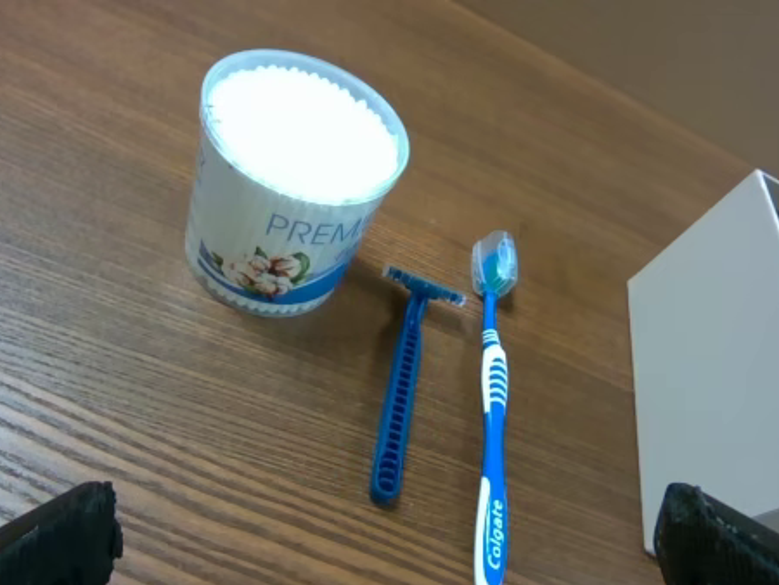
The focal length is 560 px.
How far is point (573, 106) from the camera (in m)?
0.509
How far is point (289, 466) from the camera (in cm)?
21.7
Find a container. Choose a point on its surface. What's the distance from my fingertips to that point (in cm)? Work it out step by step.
Where the fingertips would meet: pixel (385, 511), depth ≈ 9.5 cm
Container: pixel (272, 241), depth ≈ 21.3 cm
Forward = object depth − fingertip depth = 21.3 − 9.5 = 11.8 cm
Right of the fingertips ≈ -4.4 cm
Down from the fingertips ≈ -6.1 cm
Distance = √(forward² + right² + down²) = √(11.8² + (-4.4)² + (-6.1)²) = 14.0 cm
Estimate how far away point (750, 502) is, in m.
0.217
